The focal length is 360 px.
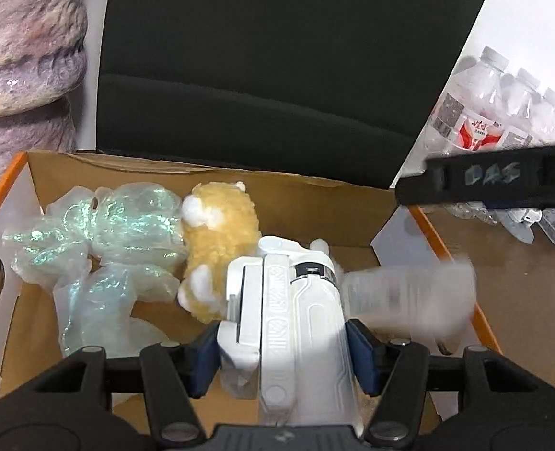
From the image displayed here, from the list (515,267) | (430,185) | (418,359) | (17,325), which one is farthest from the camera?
(515,267)

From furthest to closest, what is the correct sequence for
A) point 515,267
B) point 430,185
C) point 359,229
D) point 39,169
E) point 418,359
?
point 515,267 → point 359,229 → point 39,169 → point 430,185 → point 418,359

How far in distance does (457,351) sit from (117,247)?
246 millimetres

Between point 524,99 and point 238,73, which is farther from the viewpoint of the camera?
point 524,99

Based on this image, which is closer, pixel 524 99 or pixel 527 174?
pixel 527 174

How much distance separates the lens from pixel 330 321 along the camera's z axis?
0.435 feet

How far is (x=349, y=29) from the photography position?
213 mm

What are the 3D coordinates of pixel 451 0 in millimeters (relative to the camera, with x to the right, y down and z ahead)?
(121, -161, 194)

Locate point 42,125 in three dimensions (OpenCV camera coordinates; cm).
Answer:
(-20.1, -8.8, 25.1)

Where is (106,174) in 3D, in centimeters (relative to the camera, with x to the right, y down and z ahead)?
(-12.2, -3.7, 23.3)

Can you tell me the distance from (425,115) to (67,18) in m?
0.291

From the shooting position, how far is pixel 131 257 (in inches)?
8.13

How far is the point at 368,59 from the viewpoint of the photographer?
0.228m

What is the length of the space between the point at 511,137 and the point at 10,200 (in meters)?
0.509

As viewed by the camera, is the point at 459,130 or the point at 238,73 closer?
the point at 238,73

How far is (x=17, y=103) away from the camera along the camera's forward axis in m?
0.206

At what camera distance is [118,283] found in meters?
0.197

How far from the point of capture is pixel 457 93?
34.6cm

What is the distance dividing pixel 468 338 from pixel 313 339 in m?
0.162

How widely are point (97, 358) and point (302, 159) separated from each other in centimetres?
22.7

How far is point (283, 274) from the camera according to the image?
153 millimetres

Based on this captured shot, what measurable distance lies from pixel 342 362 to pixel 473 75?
0.366 meters

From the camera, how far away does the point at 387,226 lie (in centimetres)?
32.8
